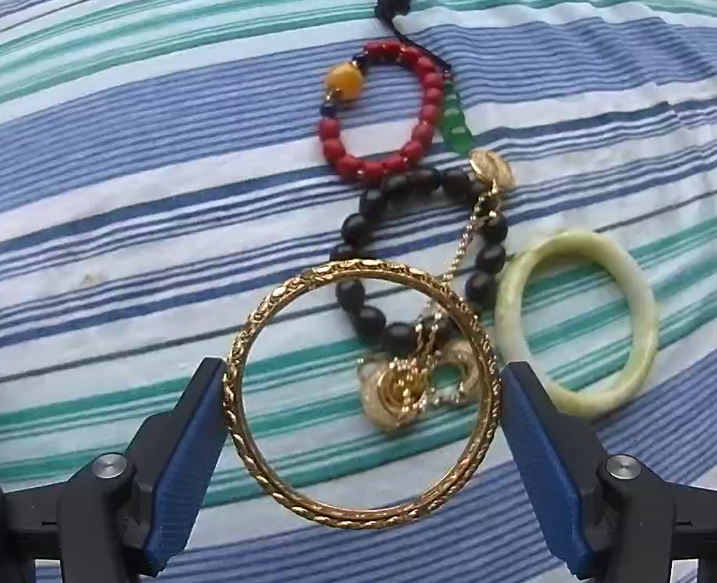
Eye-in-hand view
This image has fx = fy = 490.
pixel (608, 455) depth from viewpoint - 8 centimeters
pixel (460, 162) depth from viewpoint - 20 centimeters
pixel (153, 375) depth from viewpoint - 17 centimeters
